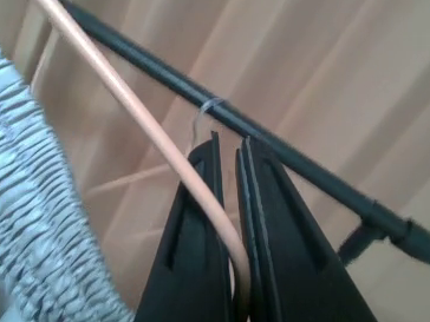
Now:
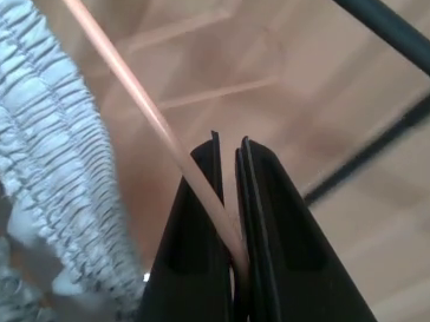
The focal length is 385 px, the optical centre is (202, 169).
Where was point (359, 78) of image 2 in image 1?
[331, 211]
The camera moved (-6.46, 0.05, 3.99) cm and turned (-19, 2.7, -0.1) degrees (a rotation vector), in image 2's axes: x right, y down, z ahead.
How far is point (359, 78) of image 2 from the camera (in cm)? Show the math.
Same point in image 1: (331, 211)
Lens distortion: small
Corrected for the turn = (331, 211) rotated by (19, -2.7, 0.1) degrees = (313, 82)
Parallax in x = 313 - 359 = -46 px
Pixels from centre = 313 - 202 = 111 px
Depth = (focal length * move right - pixels from centre * move ahead) / parallax = (385 * (-6.46) - 111 * 3.99) / (-46) = (-2487.1 - 442.89) / (-46) = -2929.99 / (-46) = 63.7 cm
